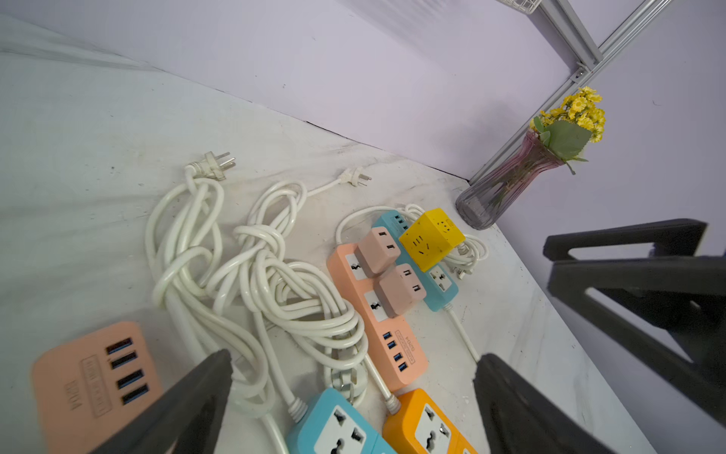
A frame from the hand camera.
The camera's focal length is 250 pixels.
1. What's the left-right separation from the fingertips to the yellow cube socket at (x=435, y=235)? Reply in plain English.
About 10.9 cm right.
2. What's the left-right separation from the fingertips to the plug at (x=399, y=287)? Reply in plain English.
About 4.8 cm right.
3. What's the left-right separation from the fingertips to the peach power strip at (x=394, y=349)? Reply in plain English.
About 4.0 cm right.
4. how much further does the gripper need to advance to be level with the plug at (x=399, y=287)
Reply in plain English.
The plug at (x=399, y=287) is 16.6 cm ahead.
